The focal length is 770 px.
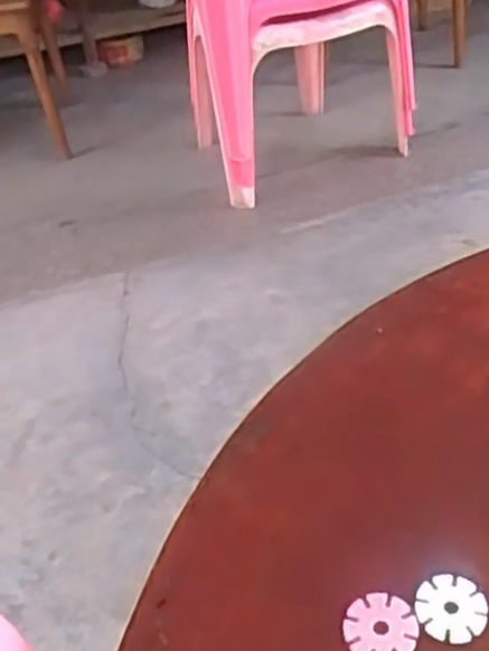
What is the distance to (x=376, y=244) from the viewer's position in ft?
4.909

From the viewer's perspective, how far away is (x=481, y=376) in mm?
470

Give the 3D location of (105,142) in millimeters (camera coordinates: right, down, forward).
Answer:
(-379, -501, 2091)

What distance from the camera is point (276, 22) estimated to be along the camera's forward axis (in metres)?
1.436

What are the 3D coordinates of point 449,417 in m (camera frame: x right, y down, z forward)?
(0.119, 0.053, 0.447)

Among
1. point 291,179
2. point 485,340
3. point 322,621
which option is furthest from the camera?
point 291,179

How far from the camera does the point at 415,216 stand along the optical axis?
1.574 metres

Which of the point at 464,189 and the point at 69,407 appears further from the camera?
the point at 464,189

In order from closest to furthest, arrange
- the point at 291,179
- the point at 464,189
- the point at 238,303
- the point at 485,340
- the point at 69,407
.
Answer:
the point at 485,340
the point at 69,407
the point at 238,303
the point at 464,189
the point at 291,179

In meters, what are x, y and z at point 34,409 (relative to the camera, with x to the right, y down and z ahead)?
(-0.336, 0.132, 1.284)

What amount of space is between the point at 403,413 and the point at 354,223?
1146mm

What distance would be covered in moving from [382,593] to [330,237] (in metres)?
1.219

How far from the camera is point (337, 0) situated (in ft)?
4.834

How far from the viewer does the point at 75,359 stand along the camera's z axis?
1.346m

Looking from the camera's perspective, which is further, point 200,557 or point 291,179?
point 291,179

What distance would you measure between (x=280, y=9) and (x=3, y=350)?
81.7 cm

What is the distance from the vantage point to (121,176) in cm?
190.5

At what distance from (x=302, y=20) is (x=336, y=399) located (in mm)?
1172

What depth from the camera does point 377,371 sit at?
485 millimetres

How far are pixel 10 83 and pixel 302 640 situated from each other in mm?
2108

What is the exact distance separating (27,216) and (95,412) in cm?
67.5

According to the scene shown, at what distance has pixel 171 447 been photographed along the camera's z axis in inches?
46.41

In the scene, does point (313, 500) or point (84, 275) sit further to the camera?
point (84, 275)
